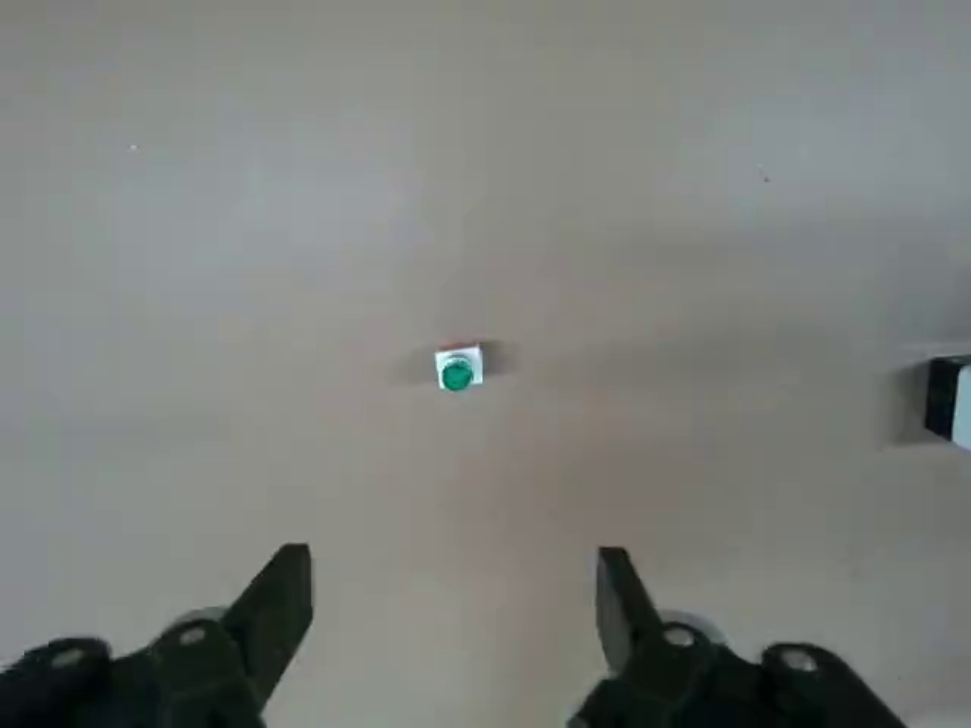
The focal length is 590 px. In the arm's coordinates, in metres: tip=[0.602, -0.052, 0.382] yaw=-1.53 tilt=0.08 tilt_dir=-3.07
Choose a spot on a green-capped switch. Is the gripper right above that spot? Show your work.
Green-capped switch: at (460, 367)
Where the gripper would land: (484, 340)
Gap right in the picture: about -0.018 m
Gap up in the picture: about -0.011 m
Picture right, in the arm's axes = (cos(yaw), sin(yaw)) = (cos(-1.53), sin(-1.53)) = (0.041, -0.999)
Picture up, in the arm's axes = (-sin(yaw), cos(yaw)) = (0.999, 0.041)
Move = gap right * picture right + gap up * picture up = -0.018 * (0.041, -0.999) + (-0.011) * (0.999, 0.041) = (-0.012, 0.018) m
Target = tip + move = (0.602, -0.052) + (-0.012, 0.018) = (0.590, -0.034) m
Length of the move = sqrt((-0.012)^2 + 0.018^2) = 0.022 m
Lined up (within 0.02 m)? 0.022 >= 0.02, so no
